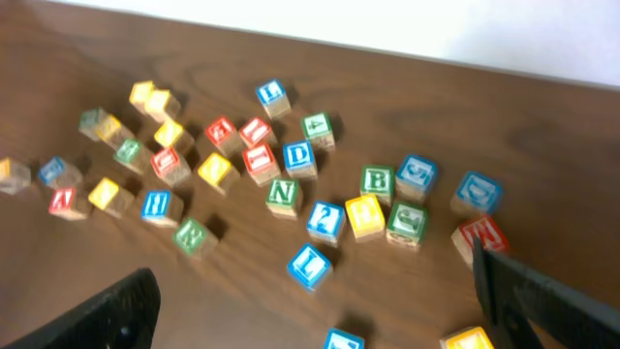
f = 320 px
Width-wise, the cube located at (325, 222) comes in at 33 mm.
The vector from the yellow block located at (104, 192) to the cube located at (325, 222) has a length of 268 mm.
